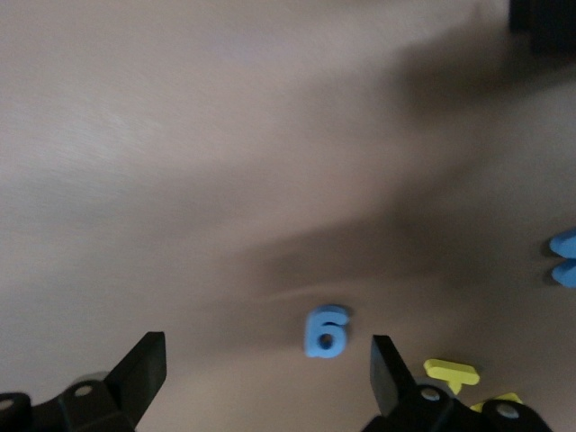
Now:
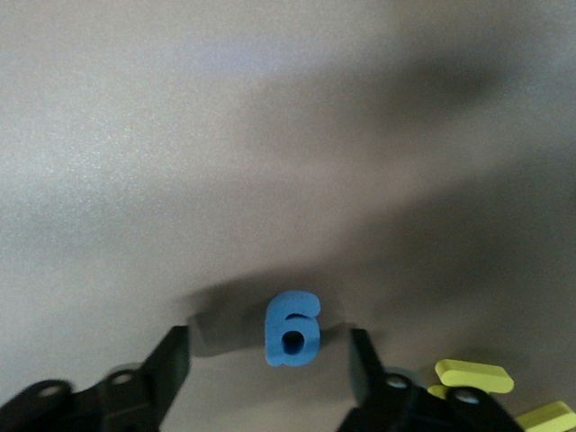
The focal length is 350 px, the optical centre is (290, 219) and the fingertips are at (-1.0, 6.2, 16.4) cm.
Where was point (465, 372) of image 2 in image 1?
[447, 369]
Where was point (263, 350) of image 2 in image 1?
[302, 344]
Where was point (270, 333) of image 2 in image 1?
[310, 334]
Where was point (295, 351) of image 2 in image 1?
[327, 347]
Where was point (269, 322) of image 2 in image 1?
[310, 327]
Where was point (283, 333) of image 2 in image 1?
[319, 335]
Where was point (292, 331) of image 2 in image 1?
[326, 334]
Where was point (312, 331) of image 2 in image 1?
[340, 334]
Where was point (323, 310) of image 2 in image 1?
[348, 320]
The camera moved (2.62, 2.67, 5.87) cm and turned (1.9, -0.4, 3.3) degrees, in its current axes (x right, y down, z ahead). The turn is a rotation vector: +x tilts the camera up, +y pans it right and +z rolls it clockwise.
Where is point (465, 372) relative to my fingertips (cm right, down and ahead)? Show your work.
Same point in image 1: (447, 369)
Lens distortion: small
With the camera's turn undone = (447, 369) rotated by (-1.9, 0.4, -3.3) degrees = (461, 374)
Parallax in x = 461 − 465 = -4 px, too small to triangulate
Depth ≈ 15.4 cm
Right of the camera = (x − centre x) × depth / focal length = (465 − 290) × 15.4 / 350 = 7.7 cm
Down from the camera = (y − centre y) × depth / focal length = (372 − 219) × 15.4 / 350 = 6.7 cm
From the fingertips = (right, down, depth) − fingertips = (7.7, 6.7, 15.4) − (-1.0, 6.2, 16.4) = (8.7, 0.5, -1.0) cm
Between the fingers? no
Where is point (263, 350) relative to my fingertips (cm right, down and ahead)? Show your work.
Same point in image 1: (302, 344)
Lens distortion: small
With the camera's turn undone = (302, 344) rotated by (-1.9, 0.4, -3.3) degrees = (312, 356)
Parallax in x = 312 − 263 = 49 px
Pixels from centre = 312 − 290 = 22 px
Depth = (focal length × move right − pixels from centre × move ahead) / parallax = (350 × 2.62 − 22 × 5.87) / 49 = (917 − 129.14) / 49 = 787.86 / 49 = 16.1 cm
Right of the camera = (x − centre x) × depth / focal length = (263 − 290) × 16.1 / 350 = -1.2 cm
Down from the camera = (y − centre y) × depth / focal length = (350 − 219) × 16.1 / 350 = 6.0 cm
From the fingertips = (right, down, depth) − fingertips = (-1.2, 6.0, 16.1) − (-1.0, 6.2, 16.4) = (-0.2, -0.2, -0.3) cm
Between the fingers? yes
